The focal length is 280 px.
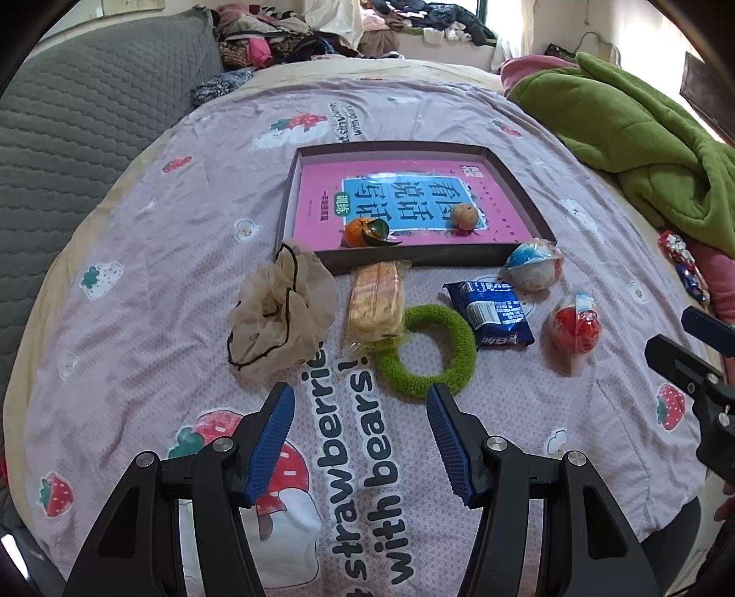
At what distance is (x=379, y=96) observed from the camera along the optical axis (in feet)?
1.80

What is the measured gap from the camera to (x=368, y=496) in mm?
158

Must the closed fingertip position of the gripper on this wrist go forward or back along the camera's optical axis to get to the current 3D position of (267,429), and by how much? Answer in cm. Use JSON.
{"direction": "back", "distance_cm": 4.7}

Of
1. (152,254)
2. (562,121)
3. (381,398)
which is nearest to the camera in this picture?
(381,398)

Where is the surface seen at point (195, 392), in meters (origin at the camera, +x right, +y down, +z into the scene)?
(-0.140, 0.065, 0.202)

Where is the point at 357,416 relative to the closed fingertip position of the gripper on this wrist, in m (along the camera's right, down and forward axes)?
(-0.004, 0.038, 0.066)

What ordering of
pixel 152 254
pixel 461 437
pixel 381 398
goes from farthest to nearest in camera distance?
pixel 152 254, pixel 381 398, pixel 461 437

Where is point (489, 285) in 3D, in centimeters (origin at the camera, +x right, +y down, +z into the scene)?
(10.8, -2.5, 22.6)

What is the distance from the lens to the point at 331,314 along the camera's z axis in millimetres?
213

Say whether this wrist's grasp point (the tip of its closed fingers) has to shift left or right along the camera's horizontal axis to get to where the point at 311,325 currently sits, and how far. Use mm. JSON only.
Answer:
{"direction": "left", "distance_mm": 37}

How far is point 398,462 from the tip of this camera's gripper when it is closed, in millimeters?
80

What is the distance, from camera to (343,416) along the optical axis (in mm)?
197

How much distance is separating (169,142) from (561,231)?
0.83 meters

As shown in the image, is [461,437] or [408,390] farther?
[408,390]

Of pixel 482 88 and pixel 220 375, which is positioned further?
pixel 482 88

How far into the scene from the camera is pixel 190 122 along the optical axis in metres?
0.55

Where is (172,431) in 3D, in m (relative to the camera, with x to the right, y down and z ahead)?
(-0.157, 0.097, 0.181)

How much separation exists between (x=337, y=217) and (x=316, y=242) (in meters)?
0.05

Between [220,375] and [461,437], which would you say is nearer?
[461,437]

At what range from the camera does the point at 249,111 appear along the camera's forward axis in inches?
20.79

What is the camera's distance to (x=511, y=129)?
1.553 ft

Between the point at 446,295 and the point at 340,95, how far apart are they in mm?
635

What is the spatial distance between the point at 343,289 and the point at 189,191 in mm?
322

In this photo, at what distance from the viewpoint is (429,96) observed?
555 mm

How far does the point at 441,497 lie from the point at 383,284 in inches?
6.40

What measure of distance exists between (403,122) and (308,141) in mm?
195

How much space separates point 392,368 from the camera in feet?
0.66
